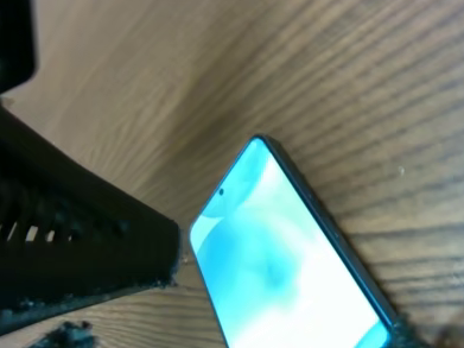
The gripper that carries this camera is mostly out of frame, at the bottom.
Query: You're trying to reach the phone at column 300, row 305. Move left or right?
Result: From what I can see, right.
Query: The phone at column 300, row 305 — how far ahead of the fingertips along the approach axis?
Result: 4.5 centimetres.
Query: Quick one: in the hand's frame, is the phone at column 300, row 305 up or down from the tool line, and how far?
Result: You'd move 2.5 centimetres down.
